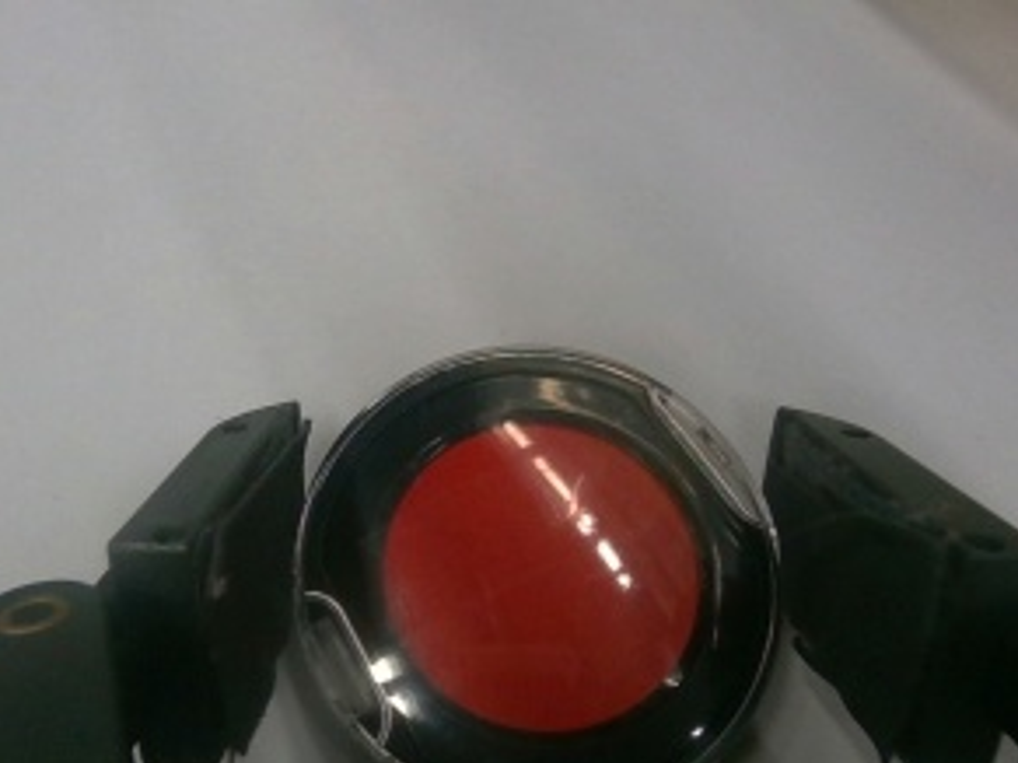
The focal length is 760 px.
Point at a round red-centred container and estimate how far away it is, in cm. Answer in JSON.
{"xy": [536, 610], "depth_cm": 9.3}
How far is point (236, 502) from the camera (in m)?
0.07
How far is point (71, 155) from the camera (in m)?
0.14
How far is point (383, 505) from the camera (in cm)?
8.7
